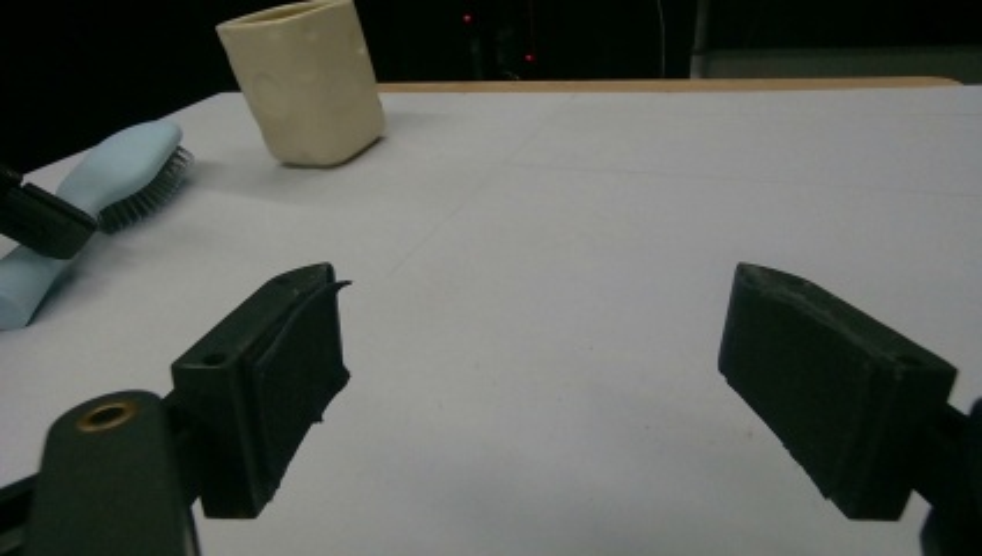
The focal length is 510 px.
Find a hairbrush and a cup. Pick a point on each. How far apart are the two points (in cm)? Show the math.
Hairbrush: at (126, 163), depth ≈ 36.6 cm
Cup: at (309, 79), depth ≈ 35.1 cm
Difference in the image plane ≈ 15.1 cm
Depth difference = 36.6 - 35.1 = 1.5 cm
Distance = √(difference in the image plane² + depth difference²) = √(15.1² + 1.5²) = 15.2 cm
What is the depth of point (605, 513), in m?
0.146
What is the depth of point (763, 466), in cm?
15.0
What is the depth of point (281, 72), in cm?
34.8
